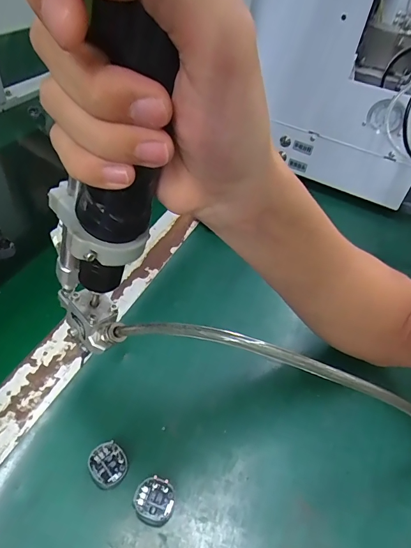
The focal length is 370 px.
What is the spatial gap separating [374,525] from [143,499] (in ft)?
0.55

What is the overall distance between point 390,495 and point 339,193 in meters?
0.41

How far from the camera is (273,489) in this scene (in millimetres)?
280

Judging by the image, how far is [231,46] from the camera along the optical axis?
104 mm

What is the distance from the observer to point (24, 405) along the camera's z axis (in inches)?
12.02

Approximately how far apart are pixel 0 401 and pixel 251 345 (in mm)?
240

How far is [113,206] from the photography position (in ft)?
0.51

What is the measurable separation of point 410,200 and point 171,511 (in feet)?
1.73

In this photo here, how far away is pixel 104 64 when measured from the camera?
115 millimetres

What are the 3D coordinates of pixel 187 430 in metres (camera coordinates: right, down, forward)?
(-0.015, 0.127, 0.306)

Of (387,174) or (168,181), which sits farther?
(387,174)

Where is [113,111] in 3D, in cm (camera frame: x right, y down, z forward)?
(-2.9, -5.1, 11.8)

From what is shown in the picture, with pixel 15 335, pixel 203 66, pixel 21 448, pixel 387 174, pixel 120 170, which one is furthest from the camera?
pixel 387 174

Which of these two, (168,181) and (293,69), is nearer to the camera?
(168,181)

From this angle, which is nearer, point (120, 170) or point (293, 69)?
point (120, 170)

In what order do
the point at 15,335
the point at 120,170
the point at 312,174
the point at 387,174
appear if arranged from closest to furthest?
the point at 120,170
the point at 15,335
the point at 387,174
the point at 312,174

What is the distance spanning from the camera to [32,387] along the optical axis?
0.32m

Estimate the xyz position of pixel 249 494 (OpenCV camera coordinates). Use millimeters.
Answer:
(32, 163, 276)

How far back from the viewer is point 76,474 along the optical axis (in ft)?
0.90

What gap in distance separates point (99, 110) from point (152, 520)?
10.19 inches

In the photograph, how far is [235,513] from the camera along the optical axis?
267 mm

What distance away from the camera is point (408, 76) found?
54.1 centimetres

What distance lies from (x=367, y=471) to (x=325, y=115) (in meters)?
0.53
